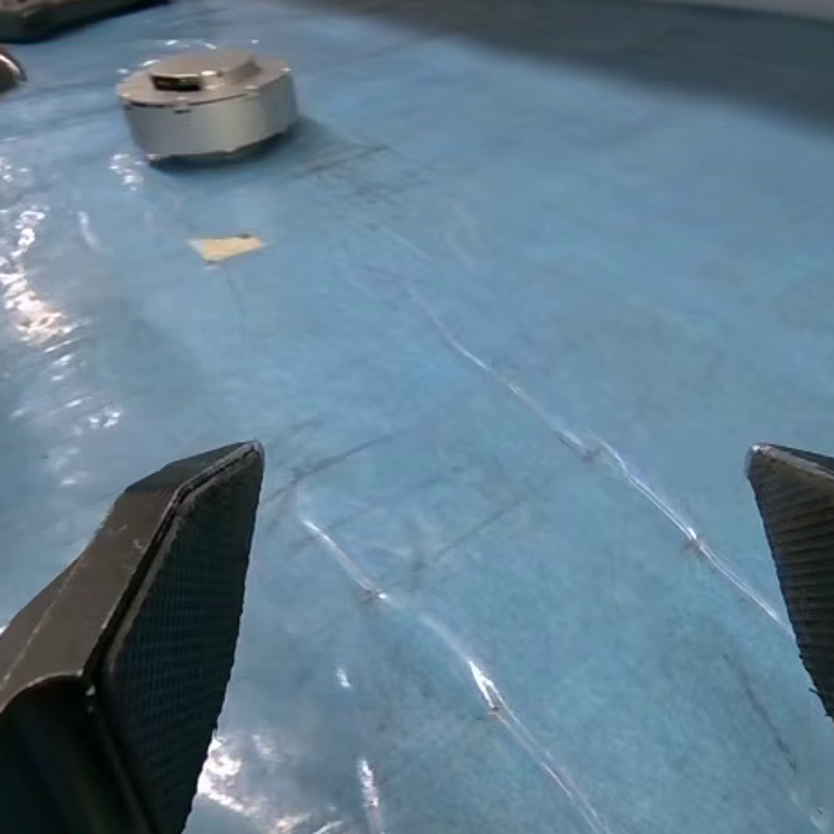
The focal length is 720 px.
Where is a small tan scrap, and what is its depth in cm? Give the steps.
Position in the image: (231, 245)
Endpoints: (195, 251), (264, 245)
Apparent size = sqrt((264 - 195)^2 + (251 - 245)^2) = 69 px
Actual size: about 2.8 cm
Distance = focal length * actual size / apparent size = 720 * 2.8 / 69 = 29.2 cm
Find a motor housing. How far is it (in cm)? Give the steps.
Position in the image: (207, 100)
Endpoints: (126, 117), (294, 89)
Apparent size = sqrt((294 - 126)^2 + (117 - 89)^2) = 170 px
Actual size: about 8.4 cm
Distance = focal length * actual size / apparent size = 720 * 8.4 / 170 = 35.6 cm
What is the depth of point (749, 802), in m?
0.12
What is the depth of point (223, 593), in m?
0.08
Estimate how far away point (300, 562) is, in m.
0.16
